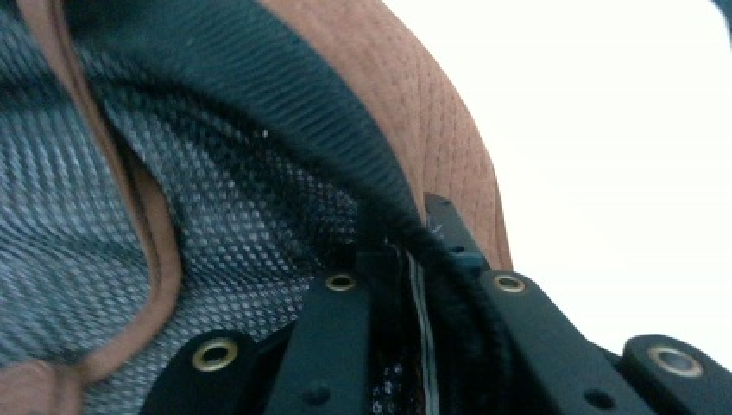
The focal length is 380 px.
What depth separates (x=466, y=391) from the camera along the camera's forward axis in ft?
0.205

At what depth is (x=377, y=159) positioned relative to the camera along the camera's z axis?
0.090m

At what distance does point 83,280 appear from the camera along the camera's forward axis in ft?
0.356

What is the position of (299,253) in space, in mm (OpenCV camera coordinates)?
(-18, 12, 103)

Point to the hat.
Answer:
(415,104)

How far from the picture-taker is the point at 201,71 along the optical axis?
0.097 m

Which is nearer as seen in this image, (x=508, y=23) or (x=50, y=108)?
(x=50, y=108)

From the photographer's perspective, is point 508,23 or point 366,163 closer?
point 366,163

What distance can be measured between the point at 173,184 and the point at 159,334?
43 mm

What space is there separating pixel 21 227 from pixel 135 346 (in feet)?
0.148

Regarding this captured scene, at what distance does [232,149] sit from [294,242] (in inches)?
1.17

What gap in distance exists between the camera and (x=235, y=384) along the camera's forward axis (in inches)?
2.07

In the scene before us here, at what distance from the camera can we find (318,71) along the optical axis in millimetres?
98

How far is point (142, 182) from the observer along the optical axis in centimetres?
10.7

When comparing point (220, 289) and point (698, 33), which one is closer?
point (220, 289)

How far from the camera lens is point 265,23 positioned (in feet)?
0.336

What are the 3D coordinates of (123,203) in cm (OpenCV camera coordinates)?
(-6.8, -0.2, 10.6)

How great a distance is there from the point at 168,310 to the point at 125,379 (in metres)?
0.022
